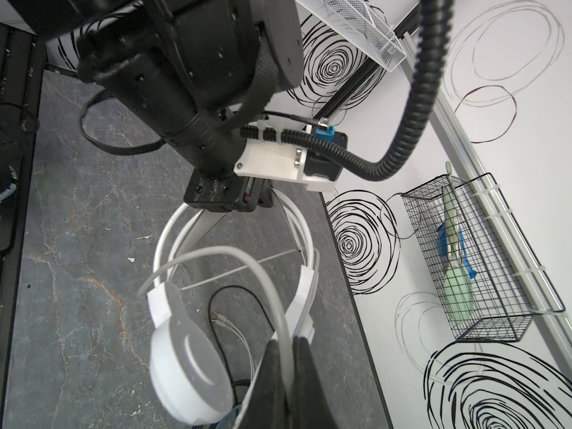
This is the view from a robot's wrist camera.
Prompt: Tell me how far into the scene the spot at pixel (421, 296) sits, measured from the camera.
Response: 63 cm.

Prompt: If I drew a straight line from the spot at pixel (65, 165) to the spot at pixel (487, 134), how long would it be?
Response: 85 cm or so.

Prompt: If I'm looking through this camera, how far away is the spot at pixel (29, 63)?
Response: About 45 cm.

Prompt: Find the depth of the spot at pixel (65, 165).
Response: Around 42 cm.

